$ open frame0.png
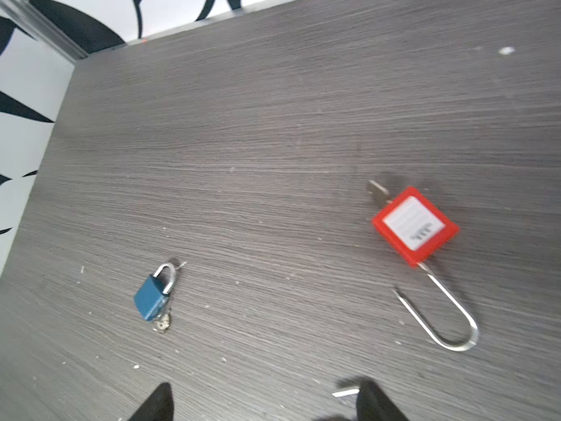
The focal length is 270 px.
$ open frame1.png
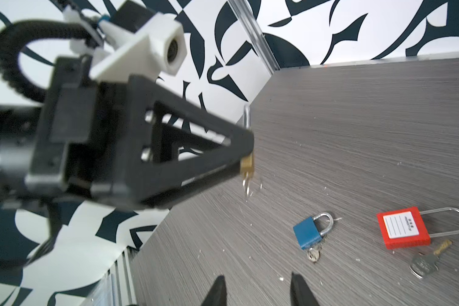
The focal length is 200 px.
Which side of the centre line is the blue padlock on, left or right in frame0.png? left
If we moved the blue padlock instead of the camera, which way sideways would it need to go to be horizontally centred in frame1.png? left
